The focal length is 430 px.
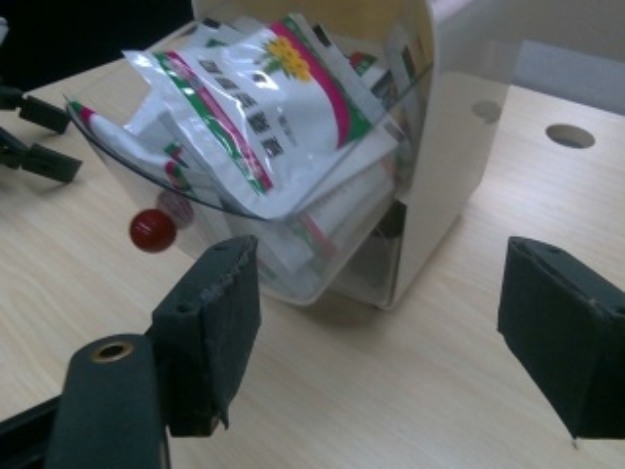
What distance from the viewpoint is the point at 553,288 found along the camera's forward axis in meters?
0.076

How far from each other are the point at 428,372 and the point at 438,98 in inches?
6.25

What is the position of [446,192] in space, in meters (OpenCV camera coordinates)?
(0.080, -0.025, 0.247)

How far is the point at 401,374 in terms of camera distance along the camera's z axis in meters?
0.247

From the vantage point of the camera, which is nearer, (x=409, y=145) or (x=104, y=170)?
(x=409, y=145)

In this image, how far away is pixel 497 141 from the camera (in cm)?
42.0

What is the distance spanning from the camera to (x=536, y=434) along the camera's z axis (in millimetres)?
219

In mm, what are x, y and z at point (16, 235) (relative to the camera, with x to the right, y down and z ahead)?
(-229, 1, 344)

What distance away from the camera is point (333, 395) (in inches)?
9.45

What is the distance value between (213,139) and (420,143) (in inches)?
3.42

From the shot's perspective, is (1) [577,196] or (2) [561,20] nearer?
(1) [577,196]

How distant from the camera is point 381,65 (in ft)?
0.689

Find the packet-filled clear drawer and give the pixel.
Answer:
[250, 196]

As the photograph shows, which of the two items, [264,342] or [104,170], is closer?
[264,342]

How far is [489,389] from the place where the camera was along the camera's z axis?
0.778 ft

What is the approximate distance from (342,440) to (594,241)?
0.814ft

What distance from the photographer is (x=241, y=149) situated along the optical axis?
0.138 metres

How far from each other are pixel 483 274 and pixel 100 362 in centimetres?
28.0
